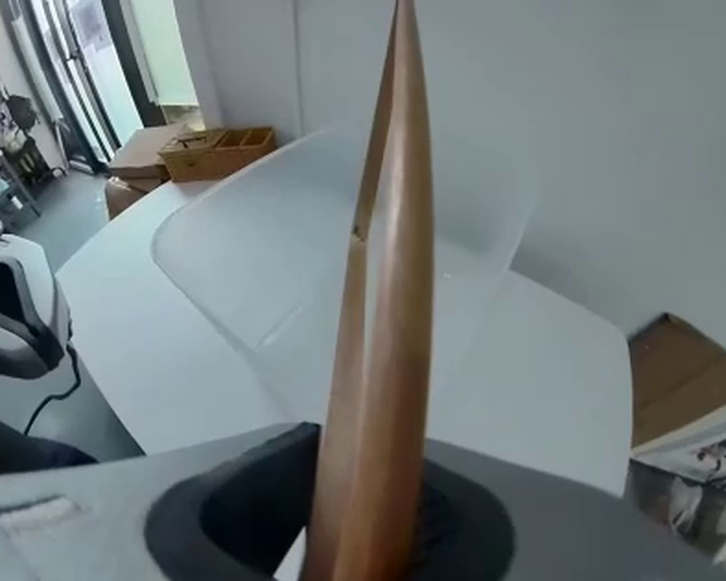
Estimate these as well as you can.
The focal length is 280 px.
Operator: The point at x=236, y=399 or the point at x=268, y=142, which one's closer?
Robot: the point at x=236, y=399
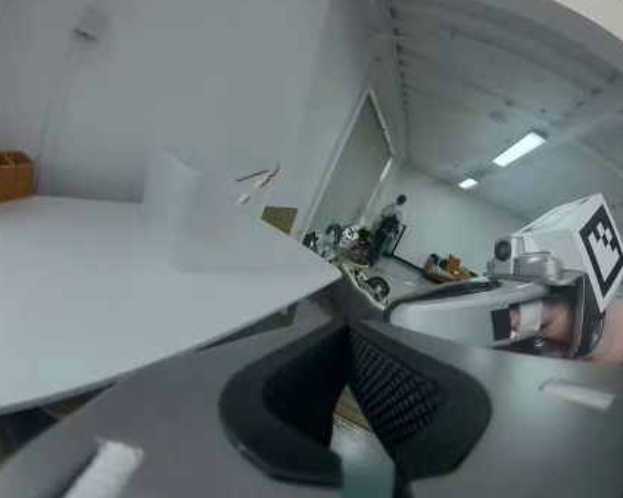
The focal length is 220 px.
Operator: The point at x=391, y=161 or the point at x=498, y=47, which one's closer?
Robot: the point at x=498, y=47
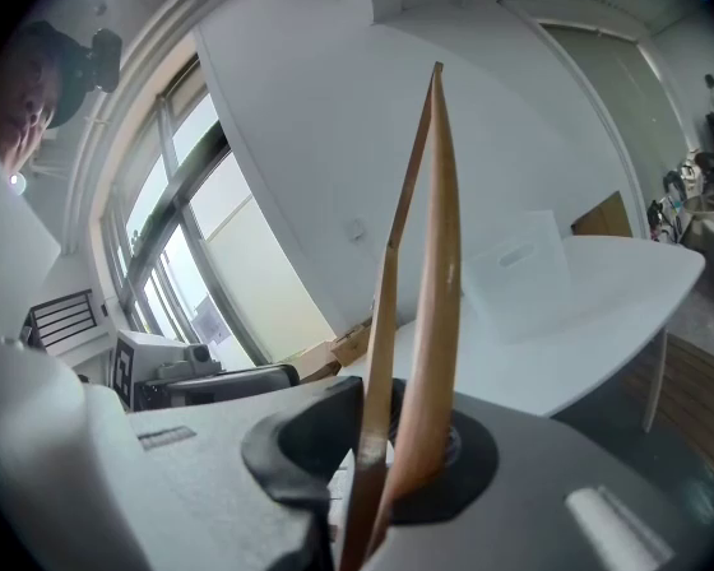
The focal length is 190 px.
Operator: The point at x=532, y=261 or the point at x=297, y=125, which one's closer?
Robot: the point at x=532, y=261
